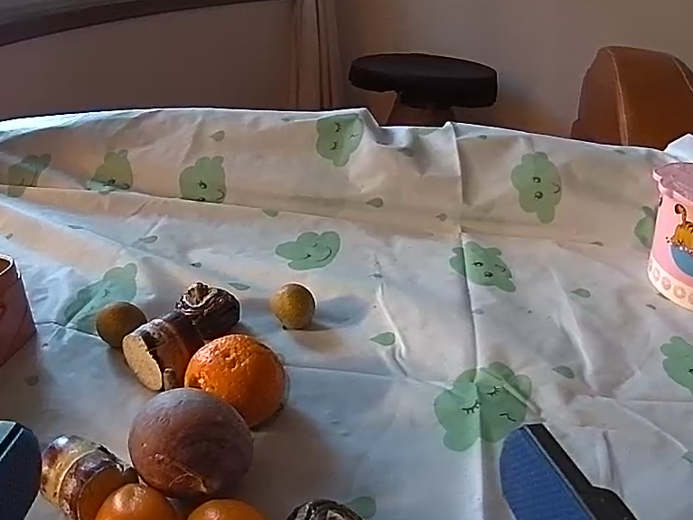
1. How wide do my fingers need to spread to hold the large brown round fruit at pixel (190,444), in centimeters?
about 4.8 centimeters
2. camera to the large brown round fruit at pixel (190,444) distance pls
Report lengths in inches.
about 7.6 inches
